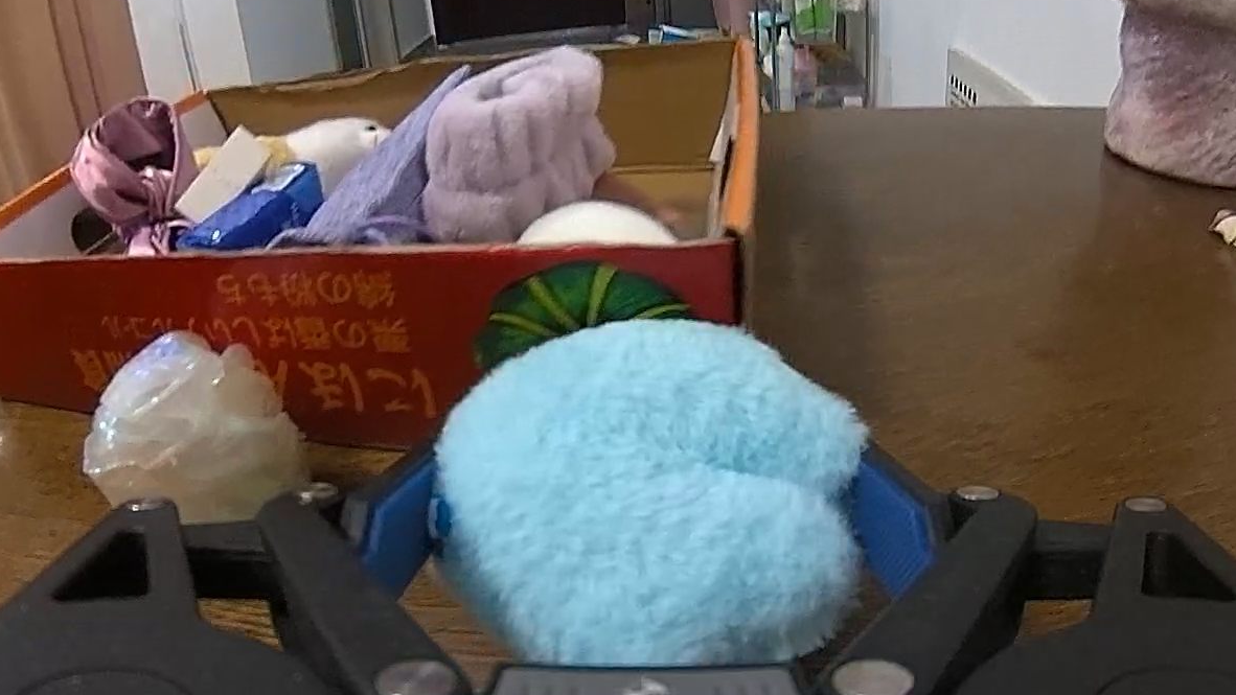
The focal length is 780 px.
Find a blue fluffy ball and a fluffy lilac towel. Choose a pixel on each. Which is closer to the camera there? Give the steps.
Blue fluffy ball: at (643, 485), depth ≈ 11.3 cm
Fluffy lilac towel: at (516, 145), depth ≈ 23.6 cm
Comparison: 11.3 < 23.6
Answer: blue fluffy ball
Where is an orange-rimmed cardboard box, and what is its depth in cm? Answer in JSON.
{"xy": [370, 344], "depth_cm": 20.1}
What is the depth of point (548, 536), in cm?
10.8
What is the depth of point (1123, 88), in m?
0.386
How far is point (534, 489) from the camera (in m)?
0.114
